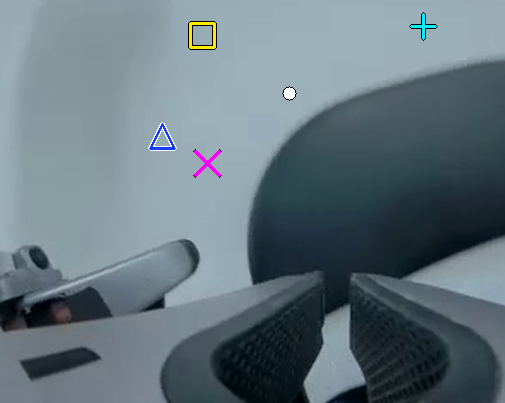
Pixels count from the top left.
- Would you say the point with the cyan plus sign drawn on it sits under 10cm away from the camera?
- nope
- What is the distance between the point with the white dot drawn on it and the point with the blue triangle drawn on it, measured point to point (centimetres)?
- 15.4cm
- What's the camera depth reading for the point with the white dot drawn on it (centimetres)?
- 25.2cm
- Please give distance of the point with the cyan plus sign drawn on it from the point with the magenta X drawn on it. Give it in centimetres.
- 28.8cm
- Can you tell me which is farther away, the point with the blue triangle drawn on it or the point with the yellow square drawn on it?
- the point with the blue triangle drawn on it
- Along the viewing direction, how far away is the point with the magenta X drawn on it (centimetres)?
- 29.4cm
